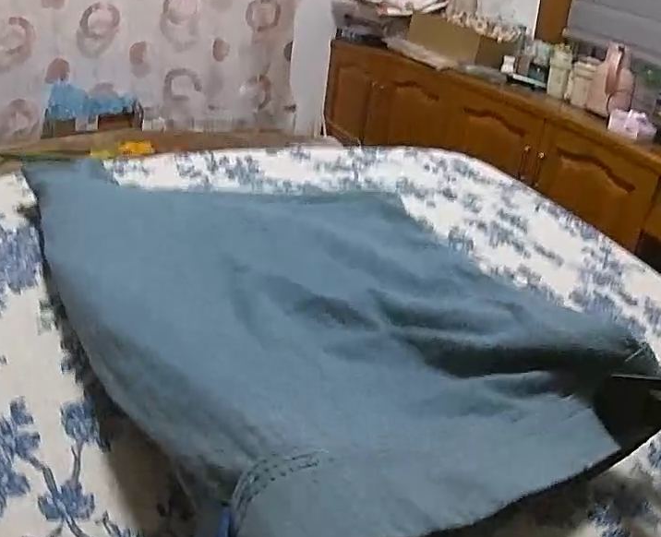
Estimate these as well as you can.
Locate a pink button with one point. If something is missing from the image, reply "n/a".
n/a
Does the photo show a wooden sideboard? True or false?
true
